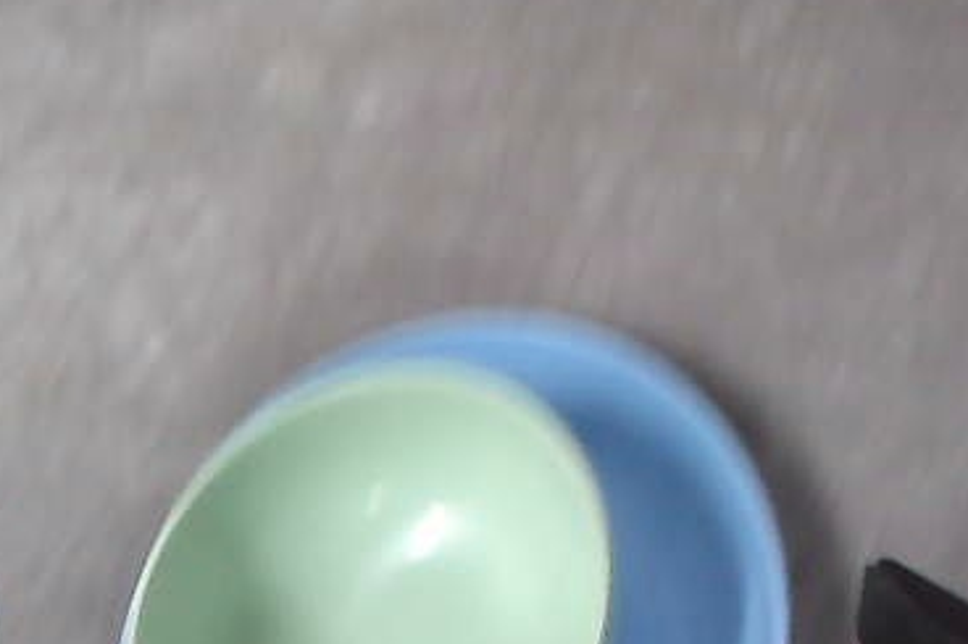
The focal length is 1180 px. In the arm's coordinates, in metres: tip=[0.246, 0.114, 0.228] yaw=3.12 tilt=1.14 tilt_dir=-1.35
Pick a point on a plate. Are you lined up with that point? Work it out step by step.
Plate: at (695, 584)
Going straight down, the gripper lands: below the image
Offset right in the image ~ -0.014 m
Offset up in the image ~ 0.102 m
Image right, in the arm's axes = (cos(yaw), sin(yaw)) = (cos(3.12), sin(3.12)) = (-1.000, 0.022)
Image up, in the arm's axes = (-sin(yaw), cos(yaw)) = (-0.022, -1.000)
Move = offset right * image right + offset up * image up = -0.014 * (-1.000, 0.022) + 0.102 * (-0.022, -1.000) = (0.012, -0.102) m
New position = tip + move = (0.246, 0.114) + (0.012, -0.102) = (0.258, 0.012) m
Length of the move = sqrt(0.012**2 + (-0.102)**2) = 0.103 m
Lined up (within 0.02 m)? 0.103 >= 0.02, so no
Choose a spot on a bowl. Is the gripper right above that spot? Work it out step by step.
Bowl: at (369, 613)
Going straight down, the gripper lands: below the image
Offset right in the image ~ -0.110 m
Offset up in the image ~ 0.108 m
Image right, in the arm's axes = (cos(yaw), sin(yaw)) = (cos(3.12), sin(3.12)) = (-1.000, 0.022)
Image up, in the arm's axes = (-sin(yaw), cos(yaw)) = (-0.022, -1.000)
Move = offset right * image right + offset up * image up = -0.110 * (-1.000, 0.022) + 0.108 * (-0.022, -1.000) = (0.108, -0.110) m
New position = tip + move = (0.246, 0.114) + (0.108, -0.110) = (0.354, 0.004) m
Length of the move = sqrt(0.108**2 + (-0.110)**2) = 0.154 m
Lined up (within 0.02 m)? 0.154 >= 0.02, so no
